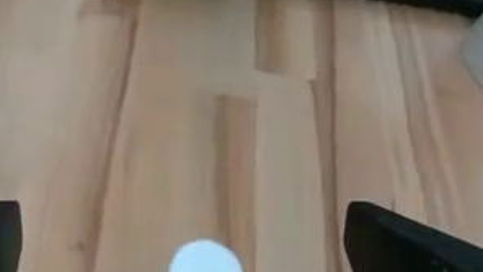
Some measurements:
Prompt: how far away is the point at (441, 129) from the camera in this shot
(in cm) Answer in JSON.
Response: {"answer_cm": 41.3}

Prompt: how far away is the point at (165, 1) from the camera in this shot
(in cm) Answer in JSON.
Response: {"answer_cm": 41.8}

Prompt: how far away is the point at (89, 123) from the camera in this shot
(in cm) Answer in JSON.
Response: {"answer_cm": 33.7}

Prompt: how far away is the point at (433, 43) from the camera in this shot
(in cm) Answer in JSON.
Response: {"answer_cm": 46.5}

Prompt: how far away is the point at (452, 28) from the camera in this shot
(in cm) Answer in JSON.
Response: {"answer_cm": 48.2}

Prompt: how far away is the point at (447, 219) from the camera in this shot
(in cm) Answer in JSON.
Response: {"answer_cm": 37.0}

